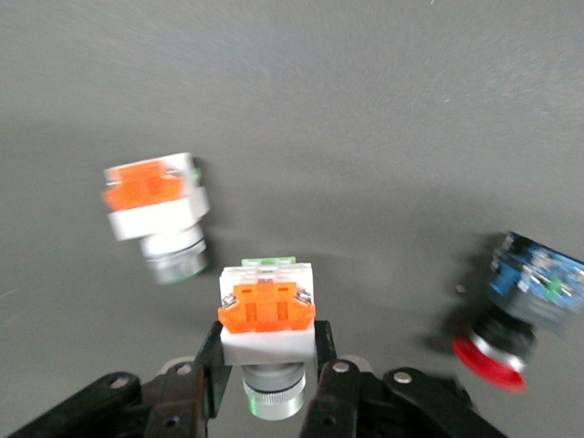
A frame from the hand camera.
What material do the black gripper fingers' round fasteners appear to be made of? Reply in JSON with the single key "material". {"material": "metal"}
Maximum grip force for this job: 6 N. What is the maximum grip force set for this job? The maximum grip force is 6 N.
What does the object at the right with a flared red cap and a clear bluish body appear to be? It appears to be a red push-button switch, like an emergency stop button.
Depth of pixel <296, 253> from the viewer? about 0.201 m
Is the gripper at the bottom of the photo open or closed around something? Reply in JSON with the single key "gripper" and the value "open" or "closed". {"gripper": "closed"}
